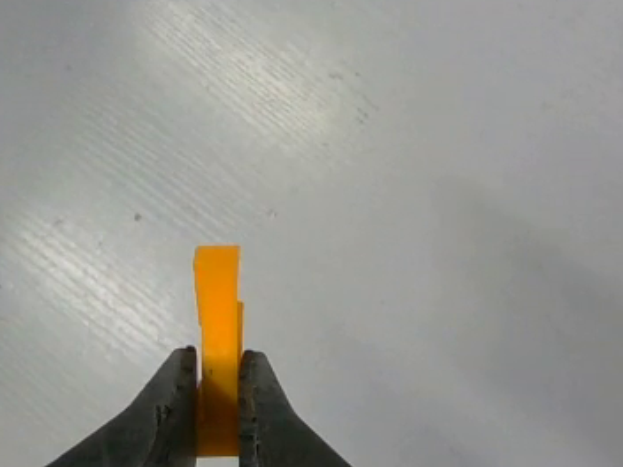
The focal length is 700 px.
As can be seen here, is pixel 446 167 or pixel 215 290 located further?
pixel 446 167

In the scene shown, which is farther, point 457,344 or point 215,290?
point 457,344

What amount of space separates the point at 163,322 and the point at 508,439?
0.164m

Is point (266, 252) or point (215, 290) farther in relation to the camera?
point (266, 252)

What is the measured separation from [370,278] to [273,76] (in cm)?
10.0

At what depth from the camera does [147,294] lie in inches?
12.64

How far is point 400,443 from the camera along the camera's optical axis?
312 millimetres

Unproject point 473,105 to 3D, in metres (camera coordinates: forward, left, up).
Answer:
(0.310, -0.069, 0.054)

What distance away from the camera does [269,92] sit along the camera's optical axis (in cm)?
31.6

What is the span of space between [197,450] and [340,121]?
22.6 cm

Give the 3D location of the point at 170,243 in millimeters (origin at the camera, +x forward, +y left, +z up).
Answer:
(320, 66, -5)

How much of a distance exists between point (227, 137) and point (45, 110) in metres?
0.090

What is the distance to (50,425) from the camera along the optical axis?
0.325 meters

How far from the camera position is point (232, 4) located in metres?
0.318

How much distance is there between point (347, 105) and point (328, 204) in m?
0.044

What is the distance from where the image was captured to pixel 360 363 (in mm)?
314

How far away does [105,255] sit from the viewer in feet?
1.059

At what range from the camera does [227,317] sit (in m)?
0.139

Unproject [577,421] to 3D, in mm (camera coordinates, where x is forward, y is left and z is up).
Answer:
(306, -115, -82)

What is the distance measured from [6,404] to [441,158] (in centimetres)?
23.8

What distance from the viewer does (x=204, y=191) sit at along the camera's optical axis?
31.9 centimetres
